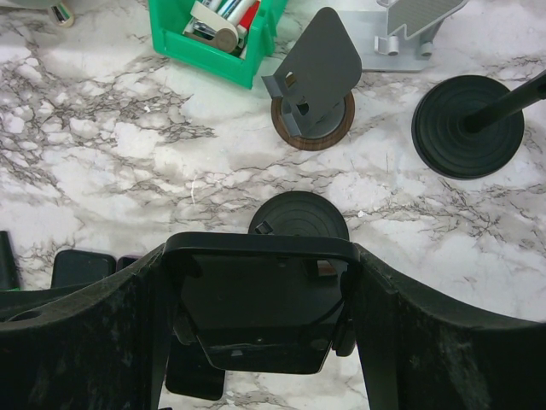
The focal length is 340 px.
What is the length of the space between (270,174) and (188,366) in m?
0.238

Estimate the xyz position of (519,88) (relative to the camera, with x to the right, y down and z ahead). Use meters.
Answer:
(0.191, -0.093, 0.259)

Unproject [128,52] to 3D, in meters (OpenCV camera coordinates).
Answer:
(-0.179, -0.188, 0.403)

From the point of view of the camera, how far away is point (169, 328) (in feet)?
0.414

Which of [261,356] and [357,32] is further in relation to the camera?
[357,32]

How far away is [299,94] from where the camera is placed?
310 mm

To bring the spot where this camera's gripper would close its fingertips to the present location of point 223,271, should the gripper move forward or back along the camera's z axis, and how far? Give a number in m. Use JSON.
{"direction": "back", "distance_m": 0.028}

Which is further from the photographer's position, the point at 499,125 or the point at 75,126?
the point at 75,126

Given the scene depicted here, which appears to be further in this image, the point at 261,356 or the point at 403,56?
the point at 403,56

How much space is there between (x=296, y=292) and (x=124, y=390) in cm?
6.6

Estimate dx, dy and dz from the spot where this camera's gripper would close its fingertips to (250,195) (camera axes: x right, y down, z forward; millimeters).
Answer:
(-23, -34, 236)

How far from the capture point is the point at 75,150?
0.406 metres

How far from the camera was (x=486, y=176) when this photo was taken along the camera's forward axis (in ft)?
1.190

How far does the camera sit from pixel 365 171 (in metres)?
0.374

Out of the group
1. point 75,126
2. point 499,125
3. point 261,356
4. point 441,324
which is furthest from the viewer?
point 75,126

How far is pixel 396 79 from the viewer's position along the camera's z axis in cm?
37.4

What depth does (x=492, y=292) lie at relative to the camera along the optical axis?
0.359 meters

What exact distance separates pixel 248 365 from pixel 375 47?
0.305 metres

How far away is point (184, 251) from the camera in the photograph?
112mm

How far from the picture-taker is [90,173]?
404mm

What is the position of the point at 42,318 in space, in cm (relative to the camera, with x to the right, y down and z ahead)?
(-4.9, 2.3, 6.9)

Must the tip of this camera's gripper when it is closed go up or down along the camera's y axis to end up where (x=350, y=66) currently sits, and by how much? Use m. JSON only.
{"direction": "up", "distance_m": 0.127}

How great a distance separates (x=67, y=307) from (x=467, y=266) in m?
0.386

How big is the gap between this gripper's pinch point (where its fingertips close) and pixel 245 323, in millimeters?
35

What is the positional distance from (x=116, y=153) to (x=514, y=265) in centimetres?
47.1

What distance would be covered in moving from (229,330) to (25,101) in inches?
16.96

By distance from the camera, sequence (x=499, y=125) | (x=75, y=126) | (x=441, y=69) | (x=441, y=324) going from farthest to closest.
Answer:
(x=75, y=126) → (x=441, y=69) → (x=499, y=125) → (x=441, y=324)
